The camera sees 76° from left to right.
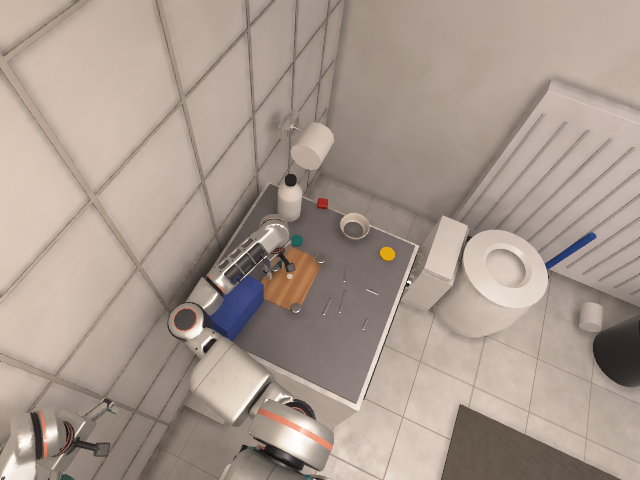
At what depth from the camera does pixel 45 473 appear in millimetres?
1028

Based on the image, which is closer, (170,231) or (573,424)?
(170,231)

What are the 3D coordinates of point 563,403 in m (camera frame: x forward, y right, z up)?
(2.166, 1.284, -0.862)

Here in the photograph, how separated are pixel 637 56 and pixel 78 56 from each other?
68.85 inches

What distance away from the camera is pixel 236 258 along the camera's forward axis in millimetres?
1105

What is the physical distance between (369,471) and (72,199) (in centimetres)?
179.5

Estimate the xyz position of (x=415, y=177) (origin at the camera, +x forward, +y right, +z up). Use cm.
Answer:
(240.3, 55.9, 36.6)

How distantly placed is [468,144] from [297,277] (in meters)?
1.205

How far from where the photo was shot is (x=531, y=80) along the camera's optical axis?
5.502 feet

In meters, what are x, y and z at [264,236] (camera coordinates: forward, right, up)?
(1.132, -0.153, 0.010)

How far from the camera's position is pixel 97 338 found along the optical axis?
99.6cm

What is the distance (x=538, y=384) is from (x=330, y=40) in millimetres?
2032

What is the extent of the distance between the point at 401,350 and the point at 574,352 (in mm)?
995

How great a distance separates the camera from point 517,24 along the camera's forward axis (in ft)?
5.030

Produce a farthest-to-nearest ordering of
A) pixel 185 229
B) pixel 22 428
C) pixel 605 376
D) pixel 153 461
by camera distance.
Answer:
pixel 605 376
pixel 153 461
pixel 185 229
pixel 22 428

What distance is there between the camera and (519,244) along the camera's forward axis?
2.057m

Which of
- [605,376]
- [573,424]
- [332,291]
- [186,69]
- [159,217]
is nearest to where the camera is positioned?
[186,69]

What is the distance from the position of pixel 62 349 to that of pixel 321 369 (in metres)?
0.709

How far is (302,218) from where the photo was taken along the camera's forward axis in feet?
5.077

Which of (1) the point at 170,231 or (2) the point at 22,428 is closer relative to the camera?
(2) the point at 22,428

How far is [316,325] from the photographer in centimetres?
135.3

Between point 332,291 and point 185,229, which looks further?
point 332,291

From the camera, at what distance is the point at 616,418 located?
2.156 metres
